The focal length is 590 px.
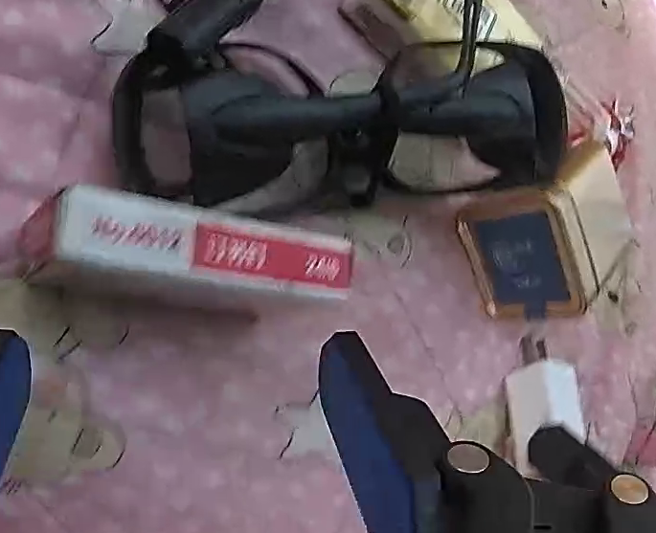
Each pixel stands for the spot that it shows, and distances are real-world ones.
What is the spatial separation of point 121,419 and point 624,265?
27.0 cm

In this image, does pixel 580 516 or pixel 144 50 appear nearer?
pixel 580 516

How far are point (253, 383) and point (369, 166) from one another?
0.074m

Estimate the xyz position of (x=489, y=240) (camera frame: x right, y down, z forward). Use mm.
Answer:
(60, -8, 212)

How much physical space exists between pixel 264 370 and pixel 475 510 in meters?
0.099

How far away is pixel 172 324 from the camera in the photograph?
14.9cm

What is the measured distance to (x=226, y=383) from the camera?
0.519 ft

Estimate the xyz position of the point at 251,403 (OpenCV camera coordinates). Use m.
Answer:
(-0.020, 0.039, 0.162)

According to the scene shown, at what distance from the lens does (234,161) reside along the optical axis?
145 mm

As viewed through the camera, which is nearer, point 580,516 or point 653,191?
point 580,516

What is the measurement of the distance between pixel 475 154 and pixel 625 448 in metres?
0.219

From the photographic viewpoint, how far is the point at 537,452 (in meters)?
0.203

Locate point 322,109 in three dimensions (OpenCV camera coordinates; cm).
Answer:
(-0.1, -4.1, 15.1)

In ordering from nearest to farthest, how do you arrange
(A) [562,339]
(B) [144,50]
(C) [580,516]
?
1. (C) [580,516]
2. (B) [144,50]
3. (A) [562,339]

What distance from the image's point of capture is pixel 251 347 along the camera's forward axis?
0.535 ft

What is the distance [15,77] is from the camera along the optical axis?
0.412 ft

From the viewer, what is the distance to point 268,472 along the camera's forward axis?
16.5 centimetres

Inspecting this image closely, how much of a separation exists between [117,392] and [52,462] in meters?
0.025

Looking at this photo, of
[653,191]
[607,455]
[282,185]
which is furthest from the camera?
[653,191]

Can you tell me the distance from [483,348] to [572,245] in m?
0.056

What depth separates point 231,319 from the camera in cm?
16.0

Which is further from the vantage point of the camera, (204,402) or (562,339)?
(562,339)

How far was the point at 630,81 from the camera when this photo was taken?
0.325 meters
